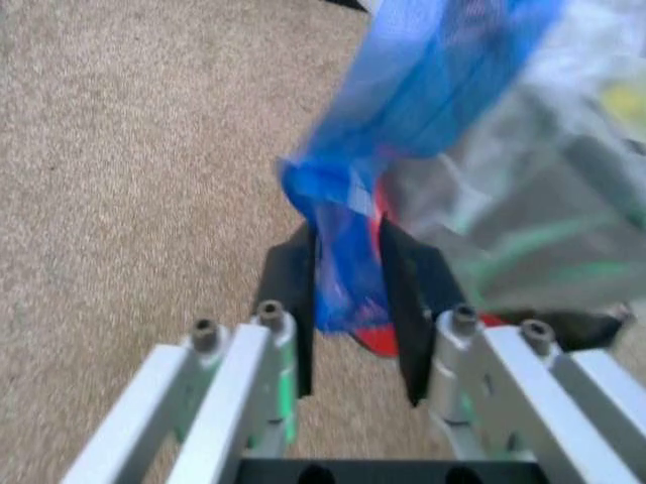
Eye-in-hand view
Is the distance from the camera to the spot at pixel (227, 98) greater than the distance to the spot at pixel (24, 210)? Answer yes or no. yes
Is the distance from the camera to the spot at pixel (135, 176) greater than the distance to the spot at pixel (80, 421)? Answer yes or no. yes
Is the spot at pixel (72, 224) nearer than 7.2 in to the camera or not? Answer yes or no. no
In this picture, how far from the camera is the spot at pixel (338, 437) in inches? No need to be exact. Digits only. 12
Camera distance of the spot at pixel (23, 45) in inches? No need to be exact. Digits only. 13
